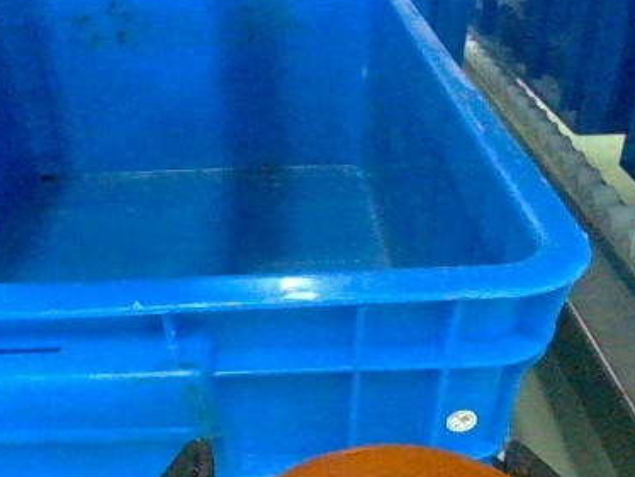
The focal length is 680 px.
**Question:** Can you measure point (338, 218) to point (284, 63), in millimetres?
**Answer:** 137 millimetres

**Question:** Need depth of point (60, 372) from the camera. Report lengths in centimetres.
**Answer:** 18.0 centimetres

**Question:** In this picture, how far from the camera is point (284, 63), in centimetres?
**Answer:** 57.7 centimetres

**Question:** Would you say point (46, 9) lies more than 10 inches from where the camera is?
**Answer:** yep

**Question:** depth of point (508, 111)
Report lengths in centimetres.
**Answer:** 78.5 centimetres

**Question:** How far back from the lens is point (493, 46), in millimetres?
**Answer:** 937 millimetres

